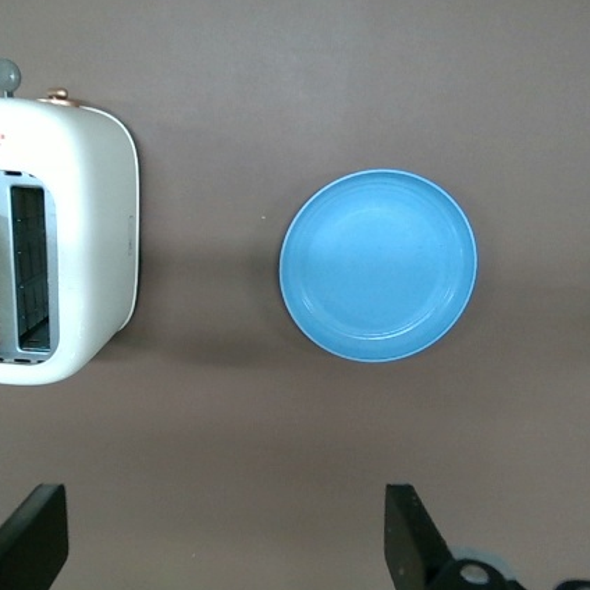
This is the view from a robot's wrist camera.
In the frame, the toaster relative to the blue plate @ x=379, y=249 is on the left.
Toward the blue plate @ x=379, y=249, the toaster must move in the image in this vertical direction: down.
